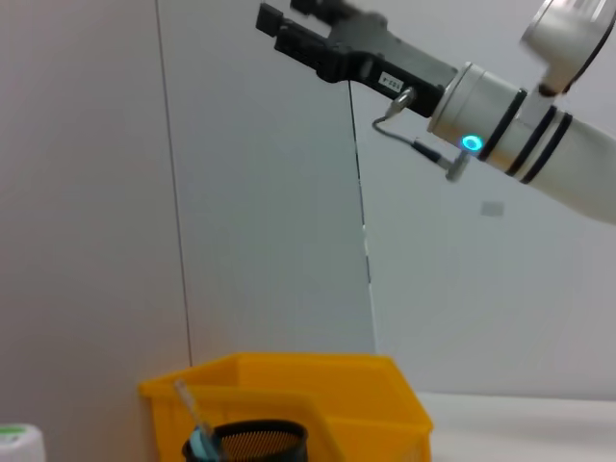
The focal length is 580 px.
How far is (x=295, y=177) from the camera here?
2.549ft

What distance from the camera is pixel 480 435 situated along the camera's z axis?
0.664 meters

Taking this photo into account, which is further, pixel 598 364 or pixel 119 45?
pixel 598 364

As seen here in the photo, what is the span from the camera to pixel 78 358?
0.474 metres

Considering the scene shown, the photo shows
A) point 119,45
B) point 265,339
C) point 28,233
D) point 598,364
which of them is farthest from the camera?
point 598,364

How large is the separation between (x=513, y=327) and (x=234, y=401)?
490 millimetres

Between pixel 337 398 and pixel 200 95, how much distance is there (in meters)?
0.347

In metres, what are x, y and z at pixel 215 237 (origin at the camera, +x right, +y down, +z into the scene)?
(-0.092, 0.005, 0.629)

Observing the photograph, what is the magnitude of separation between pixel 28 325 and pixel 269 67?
450mm

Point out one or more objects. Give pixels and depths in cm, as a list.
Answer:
- trash can (318, 386): 57.1 cm

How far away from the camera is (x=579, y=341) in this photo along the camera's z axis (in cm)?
77.4

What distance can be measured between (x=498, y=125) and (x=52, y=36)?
365mm

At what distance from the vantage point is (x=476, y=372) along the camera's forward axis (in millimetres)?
839

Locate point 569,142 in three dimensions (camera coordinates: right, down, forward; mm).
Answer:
(201, -68, 444)

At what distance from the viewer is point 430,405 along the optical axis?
2.630ft

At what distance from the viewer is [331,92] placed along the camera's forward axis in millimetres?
885

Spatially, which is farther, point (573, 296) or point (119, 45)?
point (573, 296)

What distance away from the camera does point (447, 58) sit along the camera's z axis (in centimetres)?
85.2
